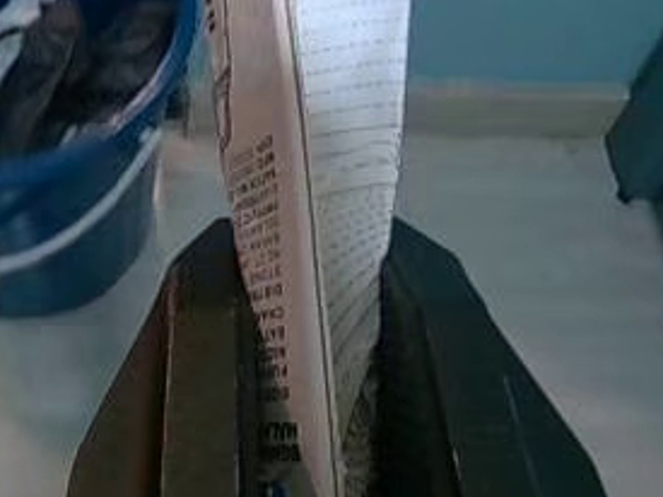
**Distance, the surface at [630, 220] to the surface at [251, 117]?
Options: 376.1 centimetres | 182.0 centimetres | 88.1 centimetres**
88.1 centimetres

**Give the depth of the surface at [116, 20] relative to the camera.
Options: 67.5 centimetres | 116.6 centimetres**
67.5 centimetres

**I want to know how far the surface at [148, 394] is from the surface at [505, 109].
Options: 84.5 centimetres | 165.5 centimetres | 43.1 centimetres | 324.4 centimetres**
84.5 centimetres

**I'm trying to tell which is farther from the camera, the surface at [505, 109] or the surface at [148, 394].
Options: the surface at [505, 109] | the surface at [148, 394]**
the surface at [505, 109]

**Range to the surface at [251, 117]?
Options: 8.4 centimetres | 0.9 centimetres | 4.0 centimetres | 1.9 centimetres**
8.4 centimetres

